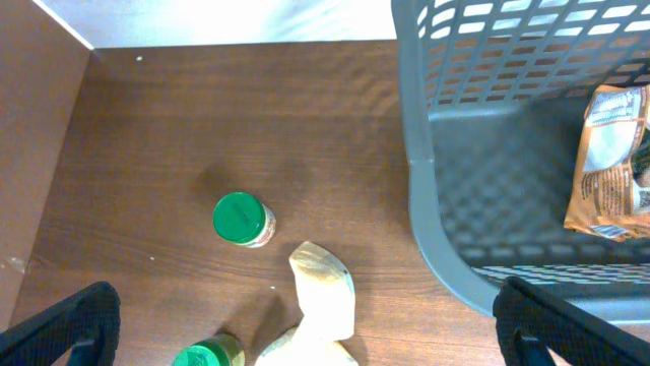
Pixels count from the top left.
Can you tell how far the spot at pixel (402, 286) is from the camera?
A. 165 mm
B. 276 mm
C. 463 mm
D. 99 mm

C

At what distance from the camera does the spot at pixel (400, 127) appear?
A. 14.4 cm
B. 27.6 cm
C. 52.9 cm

C

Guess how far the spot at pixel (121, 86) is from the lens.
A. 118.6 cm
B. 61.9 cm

B

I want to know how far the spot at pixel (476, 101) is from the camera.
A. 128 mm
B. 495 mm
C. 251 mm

B

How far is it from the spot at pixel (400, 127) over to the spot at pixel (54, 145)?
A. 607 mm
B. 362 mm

A

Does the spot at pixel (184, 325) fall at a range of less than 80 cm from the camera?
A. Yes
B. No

A

